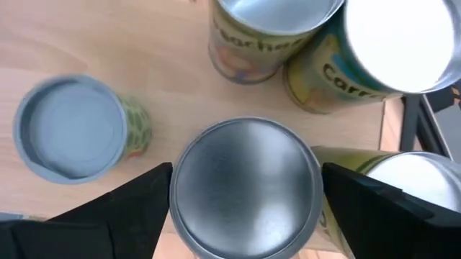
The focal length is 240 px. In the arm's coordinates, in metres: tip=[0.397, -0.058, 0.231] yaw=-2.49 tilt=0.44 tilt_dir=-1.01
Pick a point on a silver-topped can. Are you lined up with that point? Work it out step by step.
Silver-topped can: pixel (245, 188)
Spot straight below the gripper: (250, 170)
Gap right in the picture ≈ -0.003 m
Gap up in the picture ≈ -0.006 m
Picture right, in the arm's axes = (cos(yaw), sin(yaw)) = (cos(-2.49), sin(-2.49)) = (-0.795, -0.606)
Picture up, in the arm's axes = (-sin(yaw), cos(yaw)) = (0.606, -0.795)
Move = gap right * picture right + gap up * picture up = -0.003 * (-0.795, -0.606) + (-0.006) * (0.606, -0.795) = (-0.001, 0.007) m
Target = tip + move = (0.397, -0.058) + (-0.001, 0.007) = (0.396, -0.051) m
Length of the move = sqrt((-0.001)^2 + 0.007^2) = 0.007 m
Lined up (within 0.02 m)? 0.007 < 0.02, so yes
